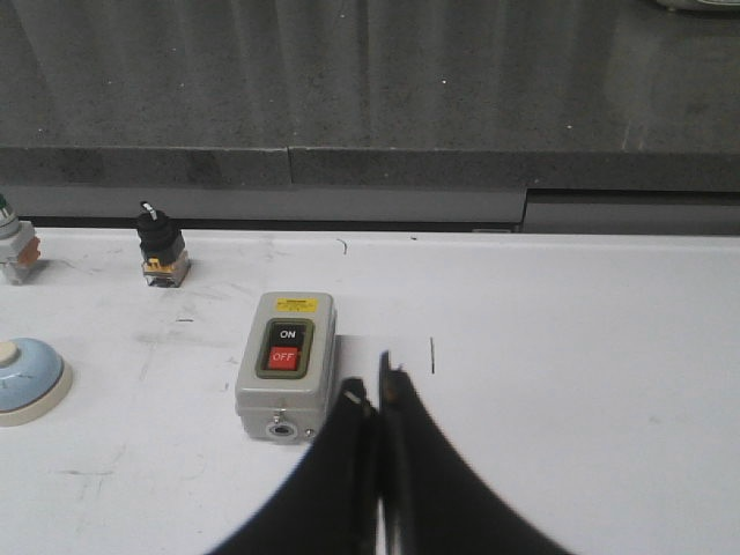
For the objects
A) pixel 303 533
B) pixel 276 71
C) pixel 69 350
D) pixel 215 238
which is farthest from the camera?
pixel 276 71

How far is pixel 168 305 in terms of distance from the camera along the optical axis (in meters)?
0.492

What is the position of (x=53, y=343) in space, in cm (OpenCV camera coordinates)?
(-25.0, 6.4, 46.0)

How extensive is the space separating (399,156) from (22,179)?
359mm

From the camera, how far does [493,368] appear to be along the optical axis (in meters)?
0.431

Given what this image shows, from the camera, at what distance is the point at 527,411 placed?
400 millimetres

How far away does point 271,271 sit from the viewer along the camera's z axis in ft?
1.726

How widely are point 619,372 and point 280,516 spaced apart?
0.411 metres

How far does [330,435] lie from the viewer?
87 millimetres

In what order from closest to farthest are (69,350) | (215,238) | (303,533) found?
1. (303,533)
2. (69,350)
3. (215,238)

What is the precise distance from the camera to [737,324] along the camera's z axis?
46.0cm

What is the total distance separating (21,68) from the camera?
27.07 inches

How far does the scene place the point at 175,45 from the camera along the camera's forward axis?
2.447 feet

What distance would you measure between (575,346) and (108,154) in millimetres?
439

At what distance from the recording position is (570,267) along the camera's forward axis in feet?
1.708

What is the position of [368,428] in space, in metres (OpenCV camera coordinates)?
(0.000, 0.026, 0.089)

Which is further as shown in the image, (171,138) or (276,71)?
(276,71)

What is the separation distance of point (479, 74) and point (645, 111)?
0.179 metres

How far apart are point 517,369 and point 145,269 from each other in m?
0.323

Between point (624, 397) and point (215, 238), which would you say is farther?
point (215, 238)

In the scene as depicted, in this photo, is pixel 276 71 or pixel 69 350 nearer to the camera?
pixel 69 350

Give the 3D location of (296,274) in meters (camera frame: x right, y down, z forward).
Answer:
(-0.064, 0.010, 0.523)

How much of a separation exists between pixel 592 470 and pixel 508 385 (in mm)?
79
